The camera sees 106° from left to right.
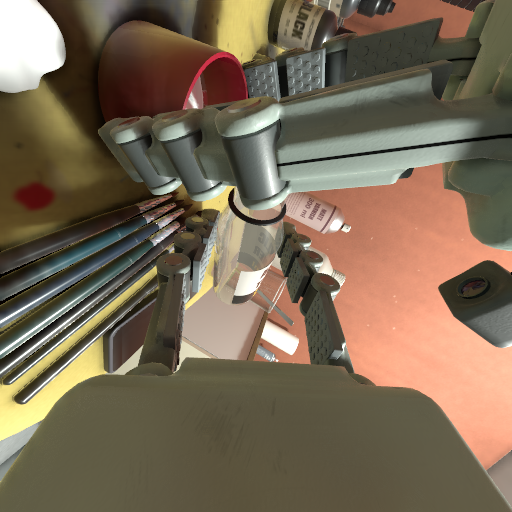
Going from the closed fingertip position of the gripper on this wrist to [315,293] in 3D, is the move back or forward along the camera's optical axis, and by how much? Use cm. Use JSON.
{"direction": "back", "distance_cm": 4.9}

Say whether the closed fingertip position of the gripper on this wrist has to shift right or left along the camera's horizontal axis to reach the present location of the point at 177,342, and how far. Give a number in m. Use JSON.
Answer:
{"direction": "left", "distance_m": 0.021}

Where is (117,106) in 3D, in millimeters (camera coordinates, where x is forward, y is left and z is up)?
(83, 59, 64)

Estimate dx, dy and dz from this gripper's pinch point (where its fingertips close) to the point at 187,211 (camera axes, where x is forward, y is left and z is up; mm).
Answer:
(47, 64, 32)

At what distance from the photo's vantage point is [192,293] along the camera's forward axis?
1.014ft

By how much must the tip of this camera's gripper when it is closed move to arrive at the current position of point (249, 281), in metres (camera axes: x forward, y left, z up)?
(0.013, 0.000, -0.035)

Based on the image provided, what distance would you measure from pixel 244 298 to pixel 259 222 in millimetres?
105

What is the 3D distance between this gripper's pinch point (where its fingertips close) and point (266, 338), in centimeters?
113.1

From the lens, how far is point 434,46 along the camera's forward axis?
7.0 centimetres

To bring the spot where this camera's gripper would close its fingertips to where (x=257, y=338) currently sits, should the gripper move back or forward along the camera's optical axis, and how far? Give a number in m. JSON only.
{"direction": "forward", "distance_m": 0.808}

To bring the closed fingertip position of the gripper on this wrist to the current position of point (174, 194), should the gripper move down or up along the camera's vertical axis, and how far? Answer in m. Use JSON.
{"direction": "up", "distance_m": 0.036}

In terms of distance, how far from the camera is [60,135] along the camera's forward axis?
80 millimetres

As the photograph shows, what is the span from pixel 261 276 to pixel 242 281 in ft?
0.056

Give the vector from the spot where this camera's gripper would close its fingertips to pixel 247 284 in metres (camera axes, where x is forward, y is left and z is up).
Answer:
(0.017, 0.002, -0.038)

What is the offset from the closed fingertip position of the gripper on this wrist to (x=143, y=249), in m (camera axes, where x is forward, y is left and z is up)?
(0.001, 0.082, -0.009)

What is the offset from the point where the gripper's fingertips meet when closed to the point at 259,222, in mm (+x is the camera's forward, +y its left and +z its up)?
(-36, -8, 6)

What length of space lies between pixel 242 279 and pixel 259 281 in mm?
23

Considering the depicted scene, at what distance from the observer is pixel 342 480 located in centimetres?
3.1

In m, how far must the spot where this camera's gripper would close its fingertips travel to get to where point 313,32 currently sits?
0.179

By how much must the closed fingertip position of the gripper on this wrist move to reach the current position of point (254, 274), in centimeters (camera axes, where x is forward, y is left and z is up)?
(0.3, -0.4, -2.8)
